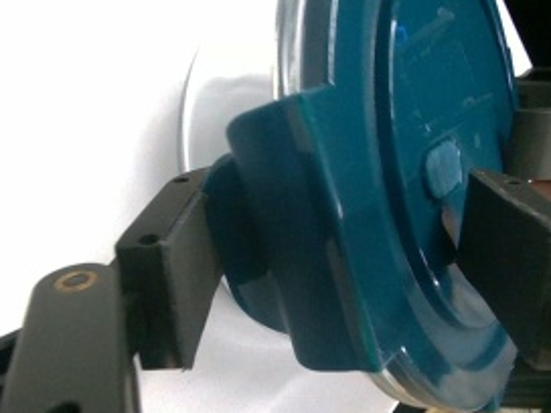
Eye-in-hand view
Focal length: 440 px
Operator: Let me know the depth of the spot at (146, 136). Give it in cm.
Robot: 14.5
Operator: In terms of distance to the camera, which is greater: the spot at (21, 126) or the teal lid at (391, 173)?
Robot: spot at (21, 126)
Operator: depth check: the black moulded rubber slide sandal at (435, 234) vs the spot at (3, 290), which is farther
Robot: black moulded rubber slide sandal not found
